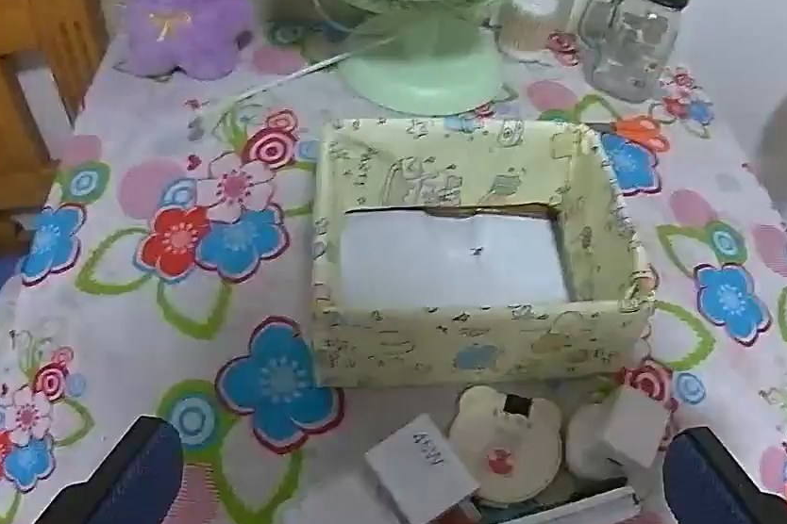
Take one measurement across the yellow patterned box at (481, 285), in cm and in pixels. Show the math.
Actual span ≈ 17.5 cm
Opposite edges: (481, 121), (481, 381)
Apparent span = 381 − 121 = 260 px
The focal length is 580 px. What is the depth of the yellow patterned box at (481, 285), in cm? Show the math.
Distance from the camera = focal length × actual span / apparent span = 580 × 17.5 / 260 = 39.0 cm
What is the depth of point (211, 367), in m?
0.367
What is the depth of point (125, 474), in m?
0.088
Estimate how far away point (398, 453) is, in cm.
32.1
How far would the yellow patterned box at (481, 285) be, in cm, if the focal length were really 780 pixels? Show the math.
Distance from the camera = focal length × actual span / apparent span = 780 × 17.5 / 260 = 52.5 cm
